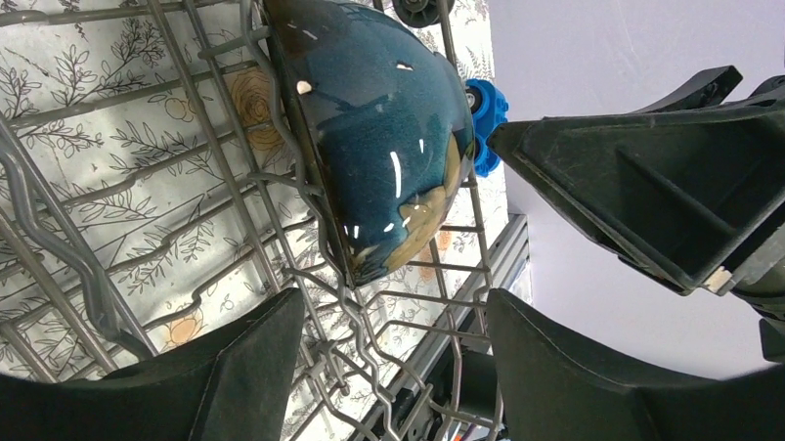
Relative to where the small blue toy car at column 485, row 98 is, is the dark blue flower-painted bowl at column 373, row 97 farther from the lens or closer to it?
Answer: closer
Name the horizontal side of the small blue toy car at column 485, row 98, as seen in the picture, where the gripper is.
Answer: left
